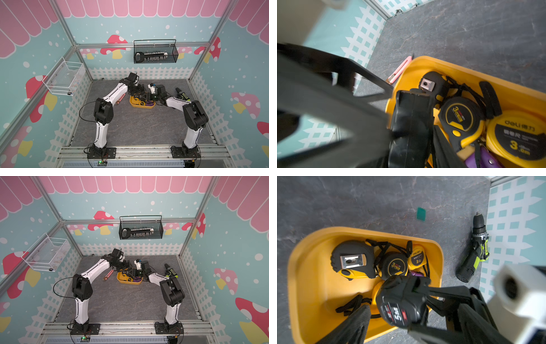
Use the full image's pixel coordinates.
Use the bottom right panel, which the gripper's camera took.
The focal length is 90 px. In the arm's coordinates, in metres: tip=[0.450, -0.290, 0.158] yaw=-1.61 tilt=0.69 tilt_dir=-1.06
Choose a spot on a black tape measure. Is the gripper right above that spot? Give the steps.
Black tape measure: at (397, 304)
Where the gripper would land: (403, 302)
Offset right in the image ~ -0.005 m
Offset up in the image ~ -0.003 m
Image right, in the arm's axes = (cos(yaw), sin(yaw)) = (cos(-1.61), sin(-1.61)) = (-0.039, -0.999)
Image up, in the arm's axes = (-sin(yaw), cos(yaw)) = (0.999, -0.039)
Move = offset right * image right + offset up * image up = -0.005 * (-0.039, -0.999) + (-0.003) * (0.999, -0.039) = (-0.003, 0.005) m
New position = tip + move = (0.450, -0.290) + (-0.003, 0.005) = (0.447, -0.285) m
Length of the move = sqrt((-0.003)**2 + 0.005**2) = 0.006 m
Lined up (within 0.02 m)? 0.006 < 0.02, so yes
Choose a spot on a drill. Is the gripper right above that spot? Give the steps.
Drill: at (476, 251)
Where the gripper would land: (403, 302)
Offset right in the image ~ 0.375 m
Offset up in the image ~ 0.035 m
Image right, in the arm's axes = (cos(yaw), sin(yaw)) = (cos(-1.61), sin(-1.61)) = (-0.039, -0.999)
Image up, in the arm's axes = (-sin(yaw), cos(yaw)) = (0.999, -0.039)
Move = offset right * image right + offset up * image up = 0.375 * (-0.039, -0.999) + 0.035 * (0.999, -0.039) = (0.020, -0.376) m
New position = tip + move = (0.450, -0.290) + (0.020, -0.376) = (0.470, -0.666) m
Length of the move = sqrt(0.020**2 + (-0.376)**2) = 0.377 m
Lined up (within 0.02 m)? 0.377 >= 0.02, so no
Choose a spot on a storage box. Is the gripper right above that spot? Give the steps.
Storage box: at (306, 286)
Where the gripper would land: (403, 302)
Offset right in the image ~ -0.096 m
Offset up in the image ~ 0.014 m
Image right, in the arm's axes = (cos(yaw), sin(yaw)) = (cos(-1.61), sin(-1.61)) = (-0.039, -0.999)
Image up, in the arm's axes = (-sin(yaw), cos(yaw)) = (0.999, -0.039)
Move = offset right * image right + offset up * image up = -0.096 * (-0.039, -0.999) + 0.014 * (0.999, -0.039) = (0.018, 0.095) m
New position = tip + move = (0.450, -0.290) + (0.018, 0.095) = (0.468, -0.195) m
Length of the move = sqrt(0.018**2 + 0.095**2) = 0.097 m
Lined up (within 0.02 m)? 0.097 >= 0.02, so no
